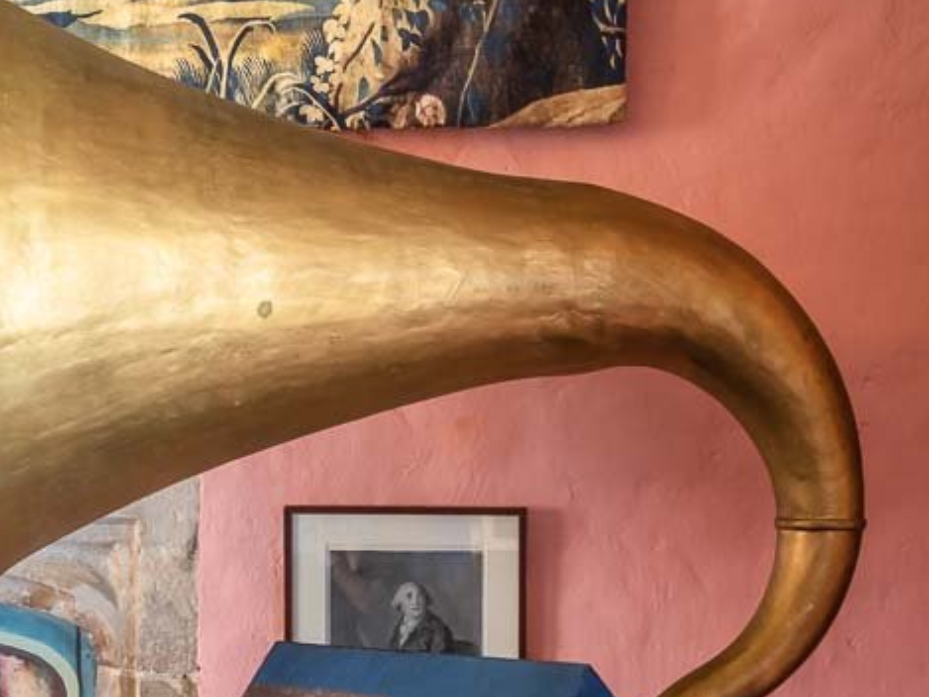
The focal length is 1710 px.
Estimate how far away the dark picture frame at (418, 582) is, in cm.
229.7
